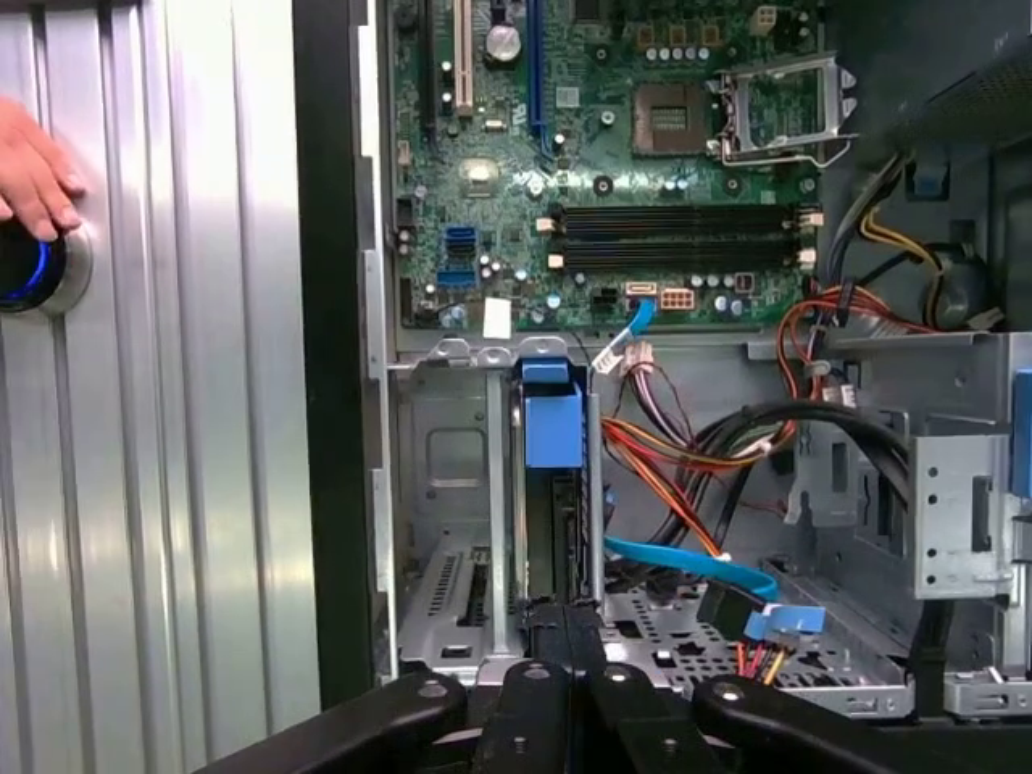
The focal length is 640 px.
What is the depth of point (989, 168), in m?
0.377
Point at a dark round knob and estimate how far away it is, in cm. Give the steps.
Location: (34, 265)
Opposite edges: (33, 237), (33, 308)
Span in pixels = 308 - 237 = 71 px
True span ≈ 4.1 cm
Depth = focal length × true span / span in pixels = 640 × 4.1 / 71 = 37.0 cm
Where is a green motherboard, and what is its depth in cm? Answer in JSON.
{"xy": [557, 170], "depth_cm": 36.6}
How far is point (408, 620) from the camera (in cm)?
27.8
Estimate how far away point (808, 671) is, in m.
0.266
